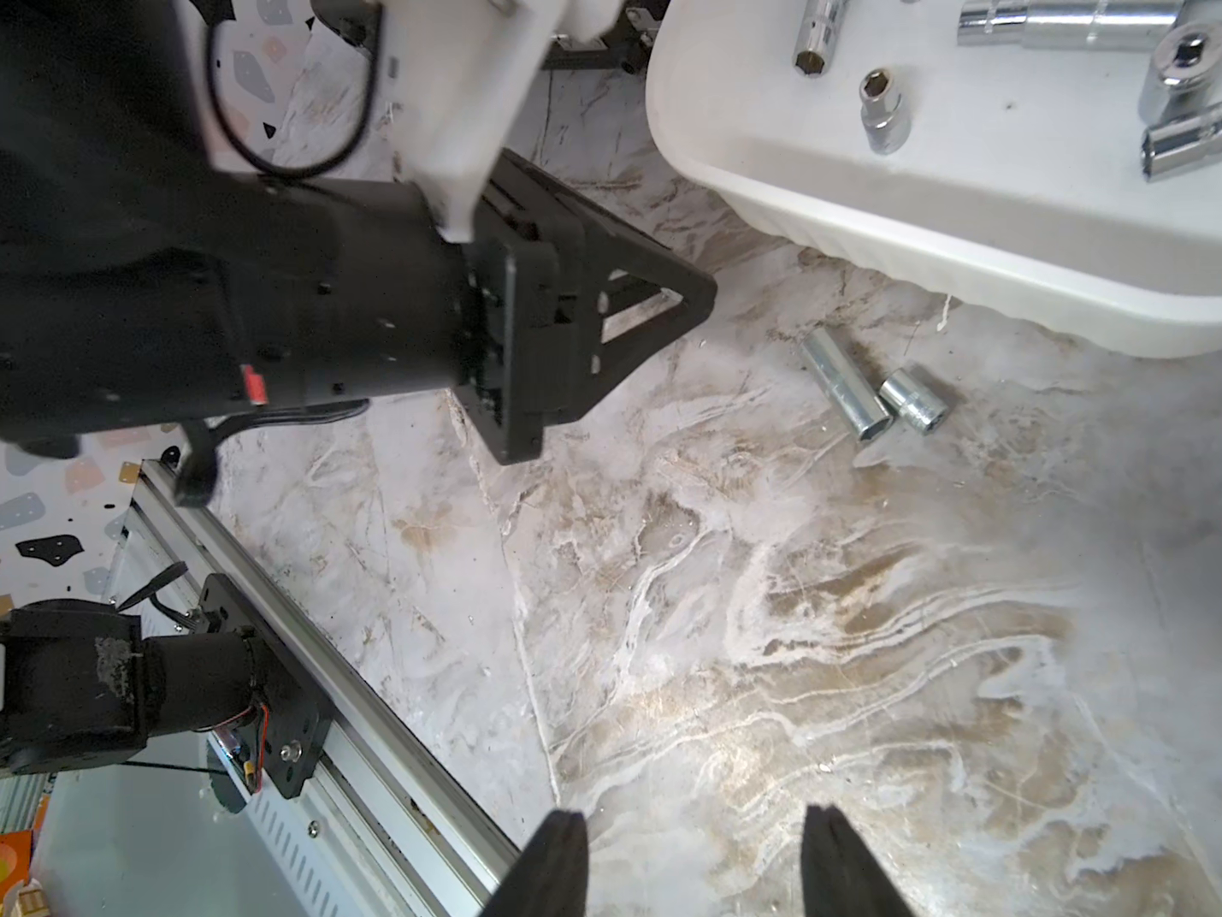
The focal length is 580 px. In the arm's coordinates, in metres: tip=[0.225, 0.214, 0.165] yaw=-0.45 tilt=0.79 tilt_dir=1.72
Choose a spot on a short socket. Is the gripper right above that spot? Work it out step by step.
Short socket: at (888, 122)
Going straight down, the gripper lands at: (892, 711)
Gap right in the image ≈ 0.013 m
Gap up in the image ≈ 0.216 m
Image right, in the arm's axes = (cos(yaw), sin(yaw)) = (cos(-0.45), sin(-0.45)) = (0.900, -0.435)
Image up, in the arm's axes = (-sin(yaw), cos(yaw)) = (0.435, 0.900)
Move = gap right × image right + gap up × image up = 0.013 × (0.900, -0.435) + 0.216 × (0.435, 0.900) = (0.106, 0.189) m
New position = tip + move = (0.225, 0.214) + (0.106, 0.189) = (0.331, 0.403) m
Distance to move = √(0.106² + 0.189²) = 0.217 m
Lined up (within 0.02 m)? 0.217 ≥ 0.02, so no
